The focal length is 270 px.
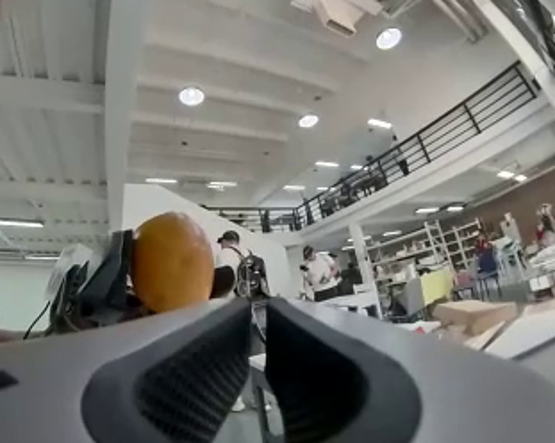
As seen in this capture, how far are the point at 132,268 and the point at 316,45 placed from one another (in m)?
5.440

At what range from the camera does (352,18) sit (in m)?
3.762

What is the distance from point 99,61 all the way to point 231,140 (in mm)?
5104

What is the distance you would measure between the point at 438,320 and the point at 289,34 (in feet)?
15.733

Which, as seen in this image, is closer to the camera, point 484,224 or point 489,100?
point 489,100

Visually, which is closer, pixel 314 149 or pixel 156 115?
pixel 156 115

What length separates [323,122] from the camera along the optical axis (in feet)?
20.498

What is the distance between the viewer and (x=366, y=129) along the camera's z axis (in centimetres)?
589.5

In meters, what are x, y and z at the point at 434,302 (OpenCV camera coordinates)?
(2.146, 1.181, 3.498)

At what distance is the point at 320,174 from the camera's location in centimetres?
711.5

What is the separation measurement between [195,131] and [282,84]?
226.3 centimetres

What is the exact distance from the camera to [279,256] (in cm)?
664.0

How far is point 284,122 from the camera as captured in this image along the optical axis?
6.255m

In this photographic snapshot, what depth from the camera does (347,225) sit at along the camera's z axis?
264.97 inches

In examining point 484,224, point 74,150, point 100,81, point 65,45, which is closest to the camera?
point 65,45

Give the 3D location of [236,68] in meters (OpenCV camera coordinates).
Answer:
(-0.768, -2.888, 4.502)

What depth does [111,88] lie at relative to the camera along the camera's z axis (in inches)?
52.43

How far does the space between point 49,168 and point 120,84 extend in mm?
1931

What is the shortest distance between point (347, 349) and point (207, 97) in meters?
5.622

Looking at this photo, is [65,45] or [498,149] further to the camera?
[498,149]

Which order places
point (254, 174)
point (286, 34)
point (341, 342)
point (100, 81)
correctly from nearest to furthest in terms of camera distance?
point (341, 342) < point (100, 81) < point (286, 34) < point (254, 174)

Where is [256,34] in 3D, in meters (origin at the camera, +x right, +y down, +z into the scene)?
(-0.338, -3.202, 3.893)

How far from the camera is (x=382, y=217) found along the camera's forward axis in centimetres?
638.2
